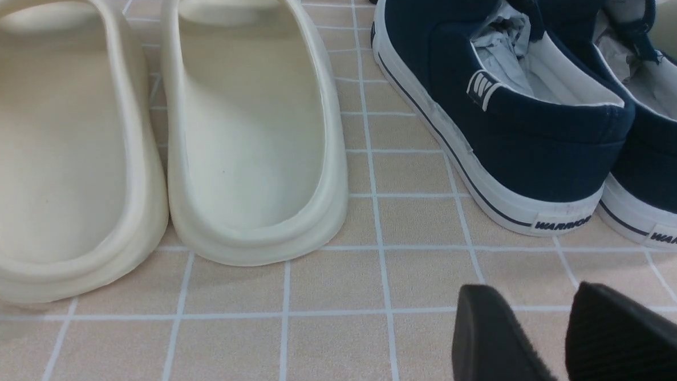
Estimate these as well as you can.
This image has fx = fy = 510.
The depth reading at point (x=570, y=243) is 0.346 m.
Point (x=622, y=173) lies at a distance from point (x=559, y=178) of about 0.056 m.
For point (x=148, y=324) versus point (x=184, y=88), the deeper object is point (x=184, y=88).
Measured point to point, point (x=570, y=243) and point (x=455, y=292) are 0.092 m apart.
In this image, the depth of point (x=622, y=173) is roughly 0.335 m.
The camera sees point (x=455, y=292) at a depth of 0.316 m.
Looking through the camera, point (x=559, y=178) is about 0.311 m away.
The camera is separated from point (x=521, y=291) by 0.316 m.
